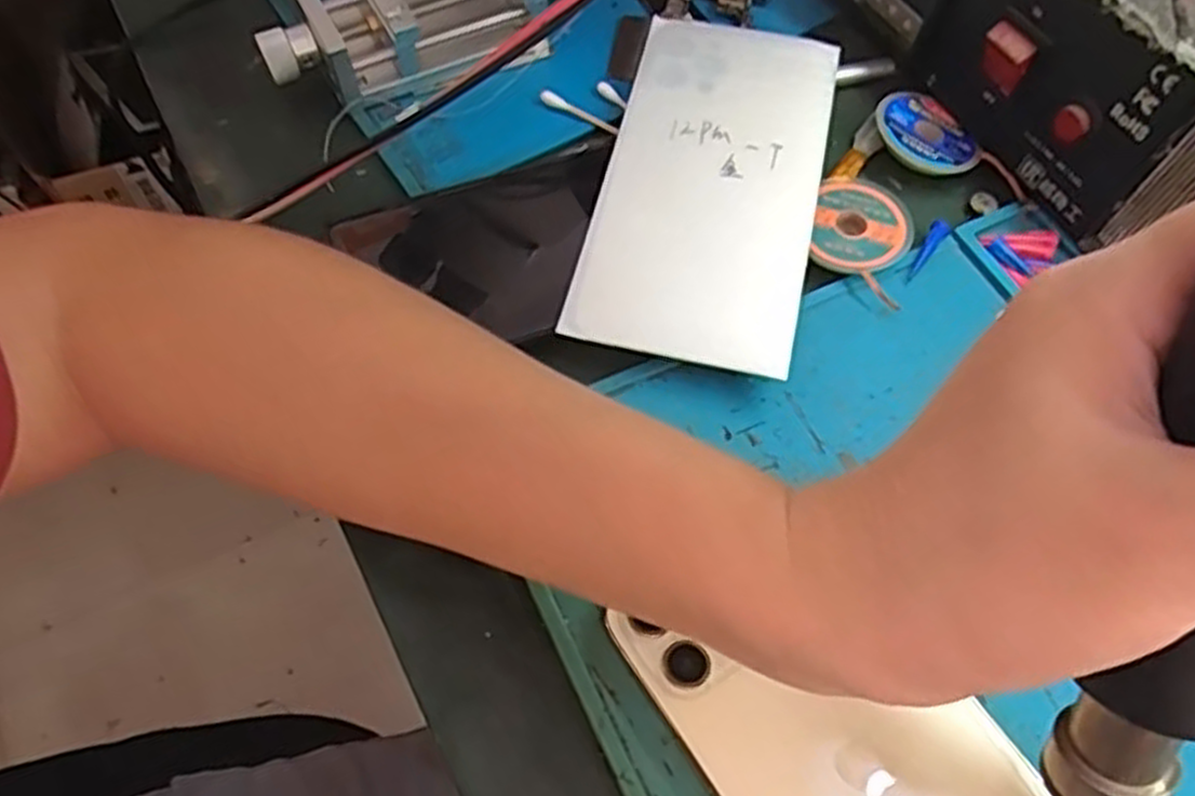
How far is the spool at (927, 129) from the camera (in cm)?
34.6
